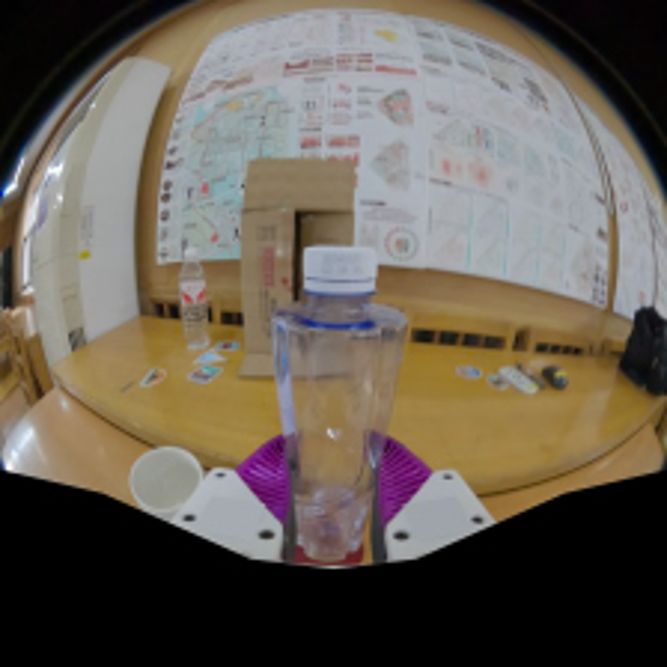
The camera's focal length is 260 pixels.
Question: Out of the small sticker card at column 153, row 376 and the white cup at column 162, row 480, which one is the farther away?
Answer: small sticker card

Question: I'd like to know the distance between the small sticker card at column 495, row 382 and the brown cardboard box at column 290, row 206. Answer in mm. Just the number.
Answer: 541

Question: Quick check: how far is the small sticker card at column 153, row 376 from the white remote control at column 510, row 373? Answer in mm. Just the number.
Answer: 760

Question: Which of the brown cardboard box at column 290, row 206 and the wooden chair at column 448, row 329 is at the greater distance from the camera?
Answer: wooden chair

